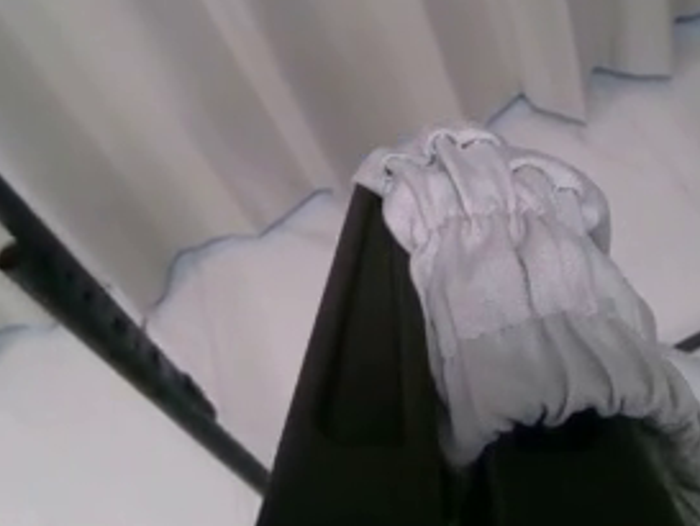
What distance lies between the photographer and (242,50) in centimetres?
122.0

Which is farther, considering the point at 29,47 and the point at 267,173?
the point at 267,173

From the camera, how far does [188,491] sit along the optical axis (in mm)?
1281

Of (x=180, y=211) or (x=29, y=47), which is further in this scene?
(x=180, y=211)

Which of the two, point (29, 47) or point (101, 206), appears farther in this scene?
point (101, 206)

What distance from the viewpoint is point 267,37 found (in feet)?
3.908

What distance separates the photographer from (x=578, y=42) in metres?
1.323

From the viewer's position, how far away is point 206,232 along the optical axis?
1.518m

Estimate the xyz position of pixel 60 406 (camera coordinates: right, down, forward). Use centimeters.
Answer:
(-49.9, 24.6, 144.5)

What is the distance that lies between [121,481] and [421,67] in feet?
2.688

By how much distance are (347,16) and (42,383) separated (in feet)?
2.740

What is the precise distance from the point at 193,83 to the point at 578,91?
2.087ft

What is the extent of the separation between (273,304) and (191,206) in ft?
0.756

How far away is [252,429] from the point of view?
1.307 meters

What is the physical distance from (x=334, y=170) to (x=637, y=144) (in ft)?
1.671

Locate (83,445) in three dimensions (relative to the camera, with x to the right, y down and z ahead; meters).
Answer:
(-0.439, 0.299, 1.386)

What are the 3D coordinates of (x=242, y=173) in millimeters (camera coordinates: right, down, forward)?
(-183, -154, 1411)

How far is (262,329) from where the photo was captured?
1.409 metres

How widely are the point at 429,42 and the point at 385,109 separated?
0.529ft

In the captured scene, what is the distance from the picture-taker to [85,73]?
121.9 centimetres

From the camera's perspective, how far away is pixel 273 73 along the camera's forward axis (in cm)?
123.3
